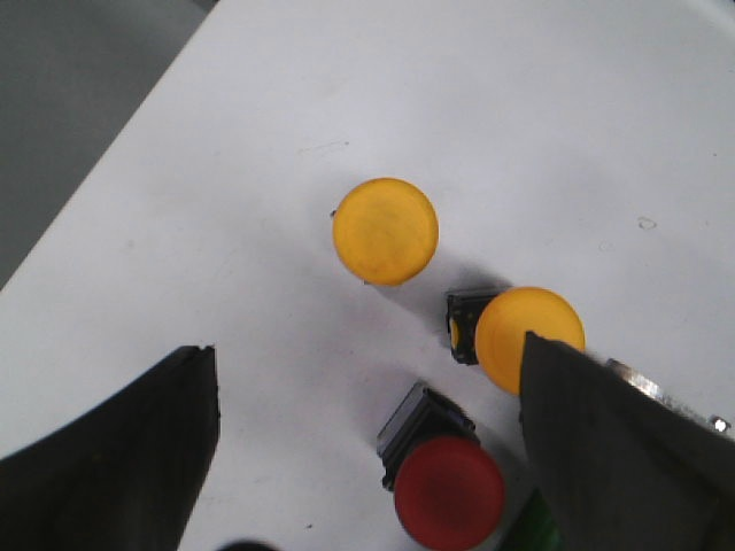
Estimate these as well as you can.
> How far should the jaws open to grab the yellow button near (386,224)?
3.8 cm.
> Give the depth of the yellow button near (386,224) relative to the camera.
20.1 cm.
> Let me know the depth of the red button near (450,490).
19.6 cm.
